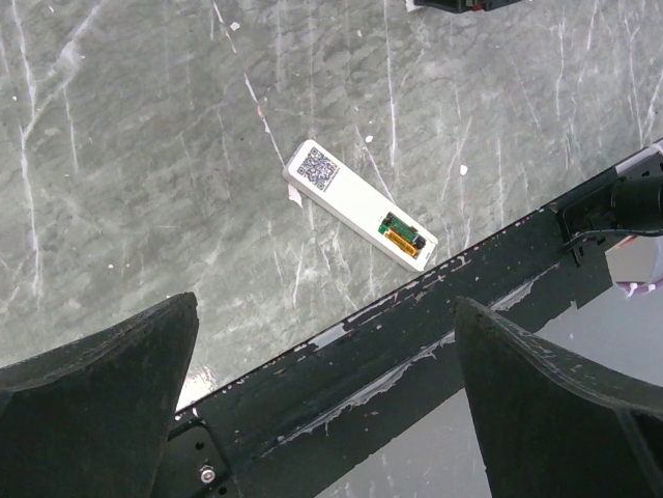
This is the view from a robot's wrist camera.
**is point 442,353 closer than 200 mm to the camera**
No.

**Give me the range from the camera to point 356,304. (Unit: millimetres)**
The depth is 391 mm.

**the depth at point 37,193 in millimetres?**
303 mm from the camera.

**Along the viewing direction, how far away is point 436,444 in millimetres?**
I'd estimate 415 mm.

